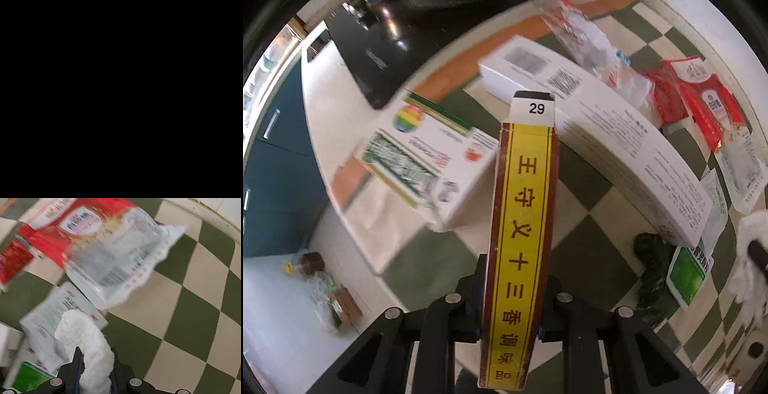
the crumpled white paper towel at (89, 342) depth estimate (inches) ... 3.8
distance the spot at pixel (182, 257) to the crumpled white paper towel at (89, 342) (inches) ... 7.4
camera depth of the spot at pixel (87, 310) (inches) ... 7.2
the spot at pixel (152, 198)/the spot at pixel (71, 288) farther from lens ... spot at pixel (152, 198)
